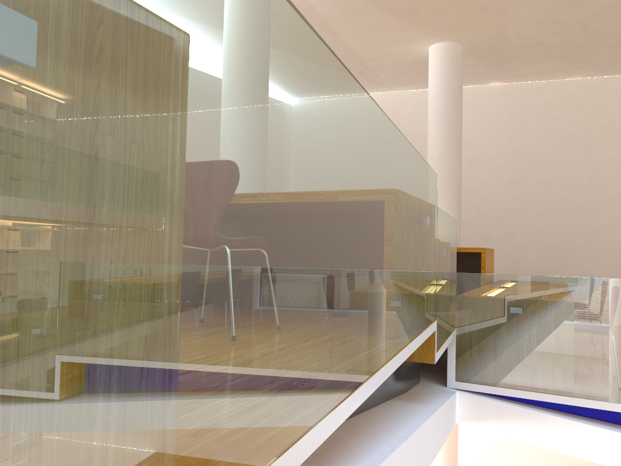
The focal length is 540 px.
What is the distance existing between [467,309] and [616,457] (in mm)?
1231

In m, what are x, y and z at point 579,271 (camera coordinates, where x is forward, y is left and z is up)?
(7.51, -3.76, -0.54)

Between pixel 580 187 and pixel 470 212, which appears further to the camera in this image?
pixel 470 212

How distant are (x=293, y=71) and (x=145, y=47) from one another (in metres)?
0.41

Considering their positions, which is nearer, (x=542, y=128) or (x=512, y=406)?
(x=512, y=406)

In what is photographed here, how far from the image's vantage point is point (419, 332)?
231 centimetres

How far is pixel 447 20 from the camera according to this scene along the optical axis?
20.1 ft

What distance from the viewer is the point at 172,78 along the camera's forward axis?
0.60 meters

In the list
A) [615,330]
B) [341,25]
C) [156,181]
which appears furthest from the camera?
[341,25]

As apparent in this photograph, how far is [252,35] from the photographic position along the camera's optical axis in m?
0.78

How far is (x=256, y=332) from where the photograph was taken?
2.63ft

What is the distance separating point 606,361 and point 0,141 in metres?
3.73

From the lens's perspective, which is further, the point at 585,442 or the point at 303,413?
the point at 585,442

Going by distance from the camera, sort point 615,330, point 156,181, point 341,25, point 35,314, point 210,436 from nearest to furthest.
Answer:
point 35,314
point 156,181
point 210,436
point 615,330
point 341,25

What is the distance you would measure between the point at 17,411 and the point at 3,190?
0.55 feet

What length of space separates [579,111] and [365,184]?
24.1ft

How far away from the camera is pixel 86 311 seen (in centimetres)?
48

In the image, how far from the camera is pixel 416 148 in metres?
8.55

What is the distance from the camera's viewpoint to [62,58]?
1.47 feet

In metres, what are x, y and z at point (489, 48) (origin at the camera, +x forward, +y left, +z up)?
(6.82, -2.27, 2.34)

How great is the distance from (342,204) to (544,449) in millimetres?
7803

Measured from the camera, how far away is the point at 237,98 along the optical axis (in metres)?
0.74

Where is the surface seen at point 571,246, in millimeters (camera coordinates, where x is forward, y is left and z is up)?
(7560, -3670, -183)
